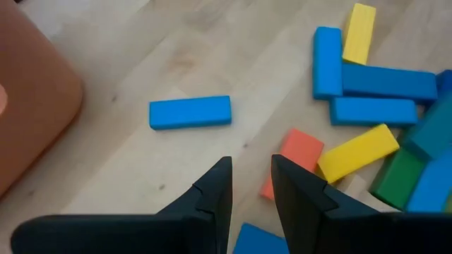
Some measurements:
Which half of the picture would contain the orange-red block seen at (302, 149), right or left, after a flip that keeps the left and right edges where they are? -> right
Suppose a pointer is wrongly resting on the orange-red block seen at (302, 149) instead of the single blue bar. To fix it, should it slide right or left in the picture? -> left
